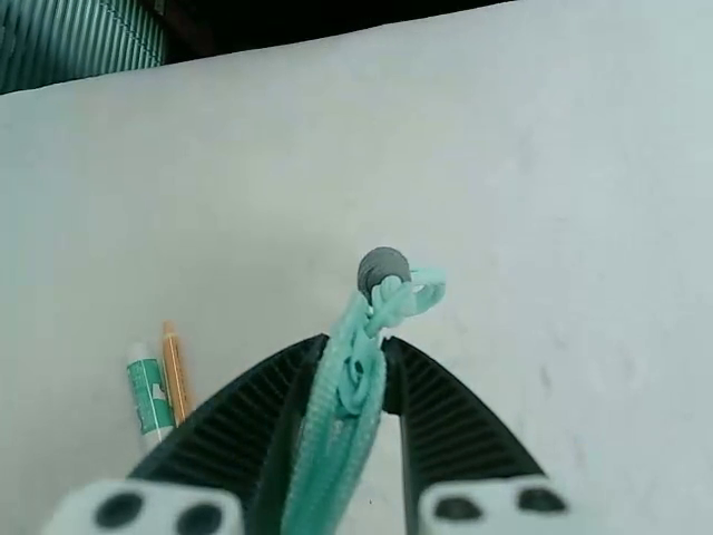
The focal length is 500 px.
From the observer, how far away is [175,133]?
412 mm

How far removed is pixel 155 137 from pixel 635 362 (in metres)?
0.390

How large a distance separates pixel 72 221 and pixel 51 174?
52mm

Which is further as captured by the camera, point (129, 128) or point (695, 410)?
point (129, 128)

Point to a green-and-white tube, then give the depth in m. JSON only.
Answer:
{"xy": [146, 392], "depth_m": 0.338}

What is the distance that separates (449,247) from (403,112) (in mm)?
112

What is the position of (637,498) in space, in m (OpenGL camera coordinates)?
(0.153, -0.131, -0.285)

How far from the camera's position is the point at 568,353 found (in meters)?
0.311

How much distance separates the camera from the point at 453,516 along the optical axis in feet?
0.240

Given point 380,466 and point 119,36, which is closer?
point 380,466

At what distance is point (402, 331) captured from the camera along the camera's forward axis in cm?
33.3

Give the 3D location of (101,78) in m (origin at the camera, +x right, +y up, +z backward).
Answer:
(-0.233, 0.166, -0.442)

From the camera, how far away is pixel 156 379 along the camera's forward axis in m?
0.346

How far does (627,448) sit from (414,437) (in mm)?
252

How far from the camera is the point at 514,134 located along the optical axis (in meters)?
0.354

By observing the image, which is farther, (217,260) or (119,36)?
(119,36)

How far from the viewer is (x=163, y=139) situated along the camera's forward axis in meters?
0.412

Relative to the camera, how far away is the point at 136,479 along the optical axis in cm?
7.7

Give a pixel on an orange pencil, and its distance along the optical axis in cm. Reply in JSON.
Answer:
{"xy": [173, 369], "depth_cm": 34.6}
